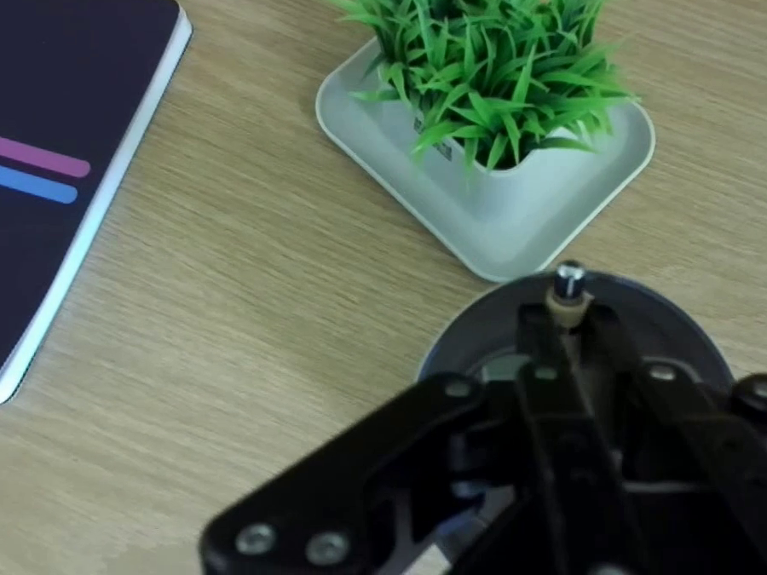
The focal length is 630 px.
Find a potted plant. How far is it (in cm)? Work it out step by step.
Pixel: (498, 83)
Edges: (355, 96), (634, 96)
Size in pixels = 634 - 355 = 279 px
Real size ≈ 9.8 cm
Distance from the camera = focal length · real size / size in pixels = 630 · 9.8 / 279 = 22.1 cm
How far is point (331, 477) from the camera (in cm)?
9.5
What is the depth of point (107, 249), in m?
0.282
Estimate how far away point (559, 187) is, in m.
0.283
